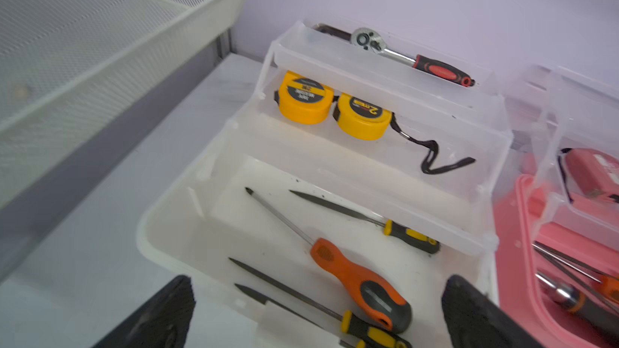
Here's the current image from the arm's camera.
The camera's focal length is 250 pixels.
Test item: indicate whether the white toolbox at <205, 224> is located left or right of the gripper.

Left.

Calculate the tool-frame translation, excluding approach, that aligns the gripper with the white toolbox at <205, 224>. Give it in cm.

Left by 11.9 cm, then down by 9.3 cm.

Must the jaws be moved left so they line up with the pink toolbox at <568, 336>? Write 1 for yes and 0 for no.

0

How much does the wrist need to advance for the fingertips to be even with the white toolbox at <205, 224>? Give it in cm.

Around 13.3 cm.

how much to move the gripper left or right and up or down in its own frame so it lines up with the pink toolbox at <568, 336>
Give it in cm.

Right by 18.2 cm, then down by 11.3 cm.

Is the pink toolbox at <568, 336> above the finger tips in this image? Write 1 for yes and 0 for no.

0.

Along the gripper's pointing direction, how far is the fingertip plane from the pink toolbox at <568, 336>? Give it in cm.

Around 4.4 cm.

